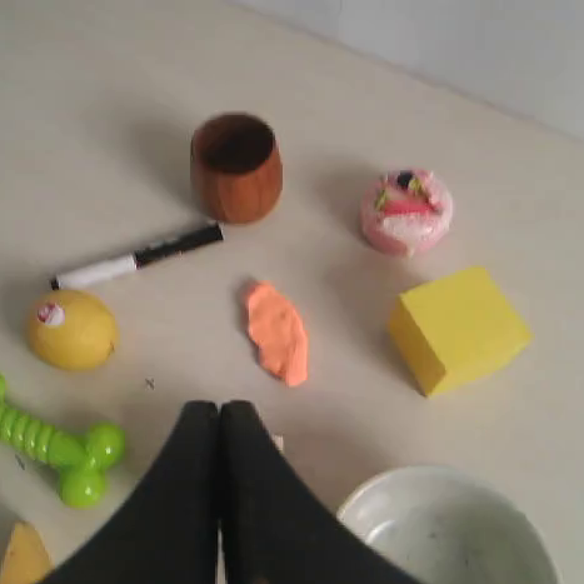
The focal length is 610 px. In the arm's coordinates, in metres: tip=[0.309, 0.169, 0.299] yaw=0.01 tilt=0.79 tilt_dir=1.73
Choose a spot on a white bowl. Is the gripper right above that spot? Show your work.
White bowl: pixel (438, 524)
Going straight down, the gripper lands at: (271, 524)
Error right in the image ~ 0.103 m
Error up in the image ~ 0.000 m
Image right, in the arm's axes = (cos(yaw), sin(yaw)) = (cos(0.01), sin(0.01)) = (1.000, 0.010)
Image up, in the arm's axes = (-sin(yaw), cos(yaw)) = (-0.010, 1.000)
Move = error right * image right + error up * image up = 0.103 * (1.000, 0.010) + 0.000 * (-0.010, 1.000) = (0.103, 0.001) m
New position = tip + move = (0.309, 0.169) + (0.103, 0.001) = (0.412, 0.170) m
Distance to move = sqrt(0.103**2 + 0.001**2) = 0.103 m
Lined up (within 0.02 m)? 0.103 >= 0.02, so no
